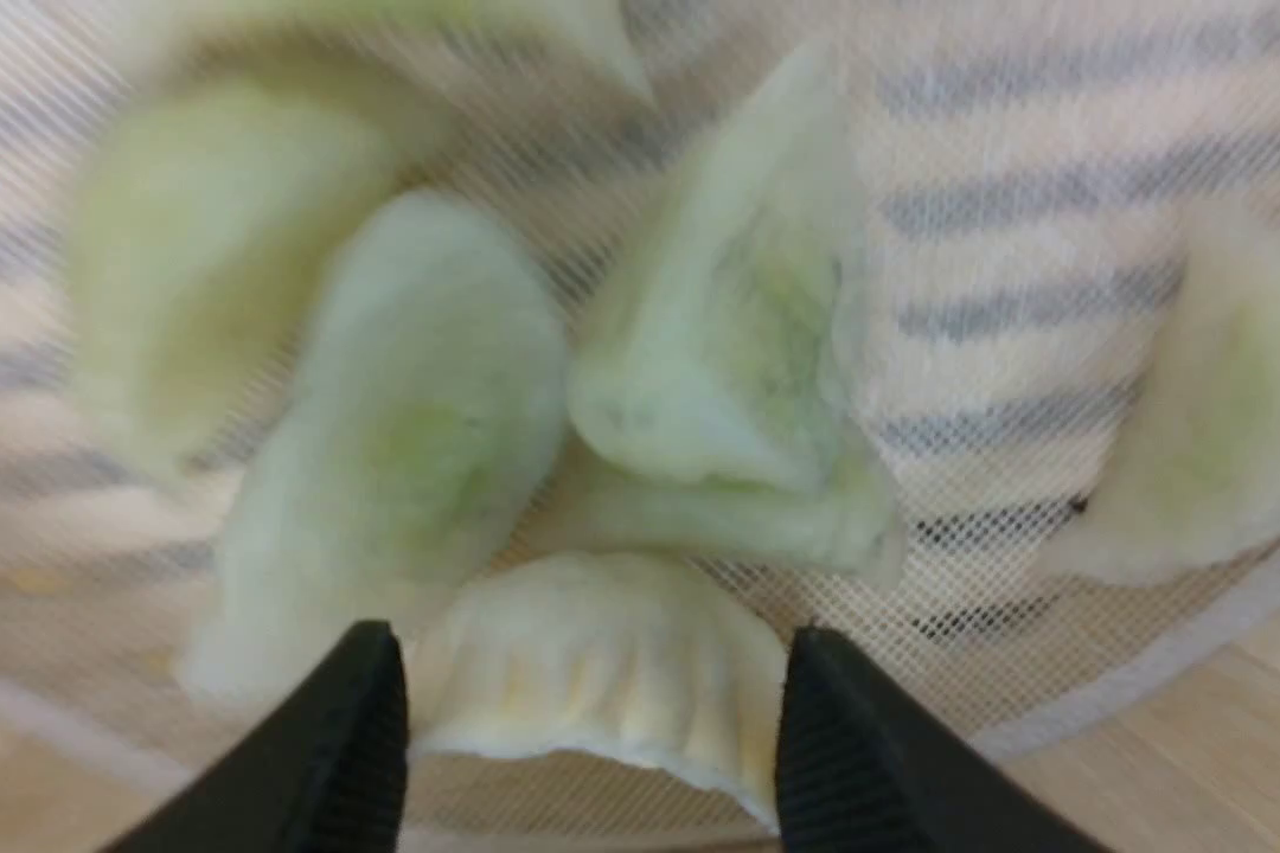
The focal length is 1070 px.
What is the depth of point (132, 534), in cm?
14.3
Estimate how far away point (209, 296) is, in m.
0.120
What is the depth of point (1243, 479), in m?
0.134
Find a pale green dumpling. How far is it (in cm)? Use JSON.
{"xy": [401, 466], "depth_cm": 12.7}
